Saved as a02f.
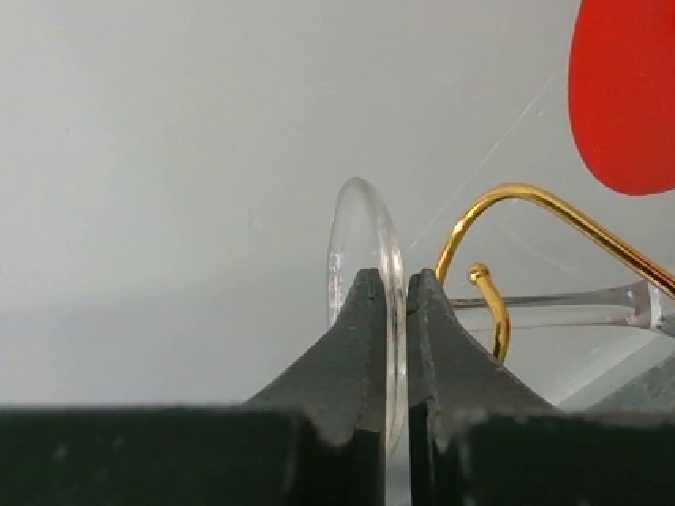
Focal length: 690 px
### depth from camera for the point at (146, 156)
Close to 43.0 cm.

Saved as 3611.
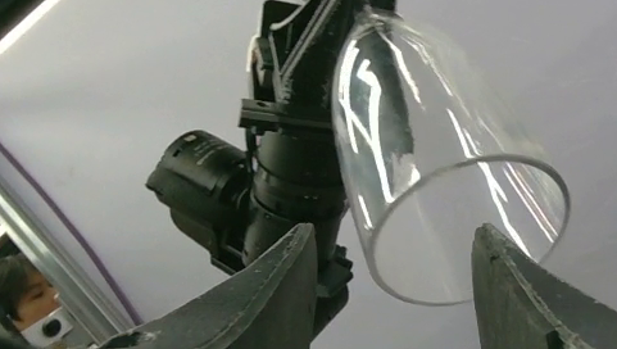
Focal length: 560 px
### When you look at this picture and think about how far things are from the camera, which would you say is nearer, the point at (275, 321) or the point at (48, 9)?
The point at (275, 321), by the look of it.

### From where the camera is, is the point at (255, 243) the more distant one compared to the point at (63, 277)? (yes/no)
no

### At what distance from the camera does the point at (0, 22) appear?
About 258.0 cm.

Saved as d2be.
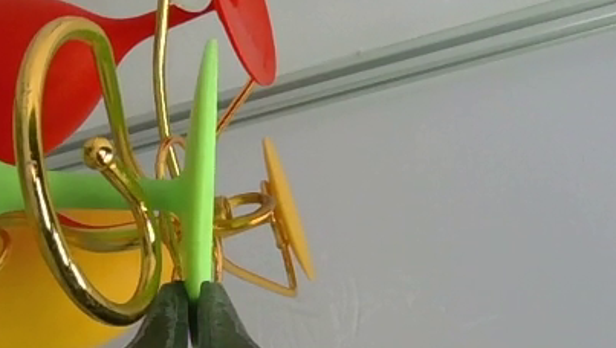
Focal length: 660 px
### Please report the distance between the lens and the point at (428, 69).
It's roughly 65.3 cm from the lens.

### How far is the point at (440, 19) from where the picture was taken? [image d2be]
Depth: 63.5 cm.

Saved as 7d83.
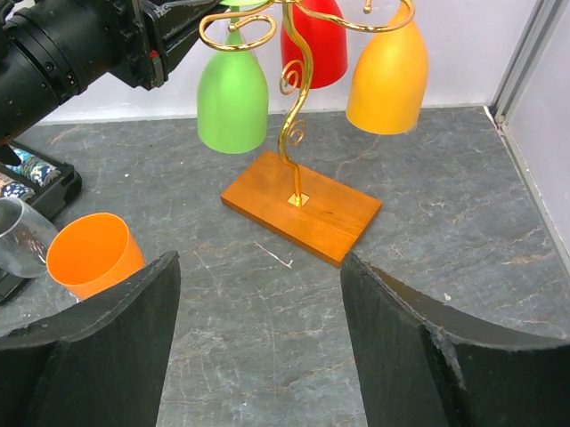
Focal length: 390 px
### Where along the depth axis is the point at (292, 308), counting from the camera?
Roughly 49.1 cm from the viewpoint.

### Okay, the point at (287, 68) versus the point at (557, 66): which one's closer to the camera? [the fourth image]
It's the point at (287, 68).

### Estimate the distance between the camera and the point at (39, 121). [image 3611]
The point at (39, 121) sits about 85.1 cm away.

